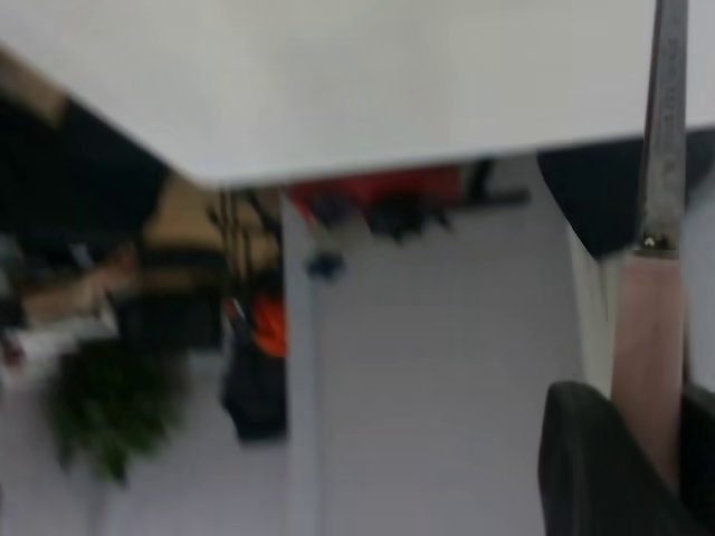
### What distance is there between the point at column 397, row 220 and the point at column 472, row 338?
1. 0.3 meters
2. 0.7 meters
1

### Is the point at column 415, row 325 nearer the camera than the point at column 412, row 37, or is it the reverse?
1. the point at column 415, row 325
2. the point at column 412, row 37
2

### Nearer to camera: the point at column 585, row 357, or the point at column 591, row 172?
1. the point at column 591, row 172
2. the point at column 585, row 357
1

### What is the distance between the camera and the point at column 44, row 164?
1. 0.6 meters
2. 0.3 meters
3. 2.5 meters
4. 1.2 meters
4

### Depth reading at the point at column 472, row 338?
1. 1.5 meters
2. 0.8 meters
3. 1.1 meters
1

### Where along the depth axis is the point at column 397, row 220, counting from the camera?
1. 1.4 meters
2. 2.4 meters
1

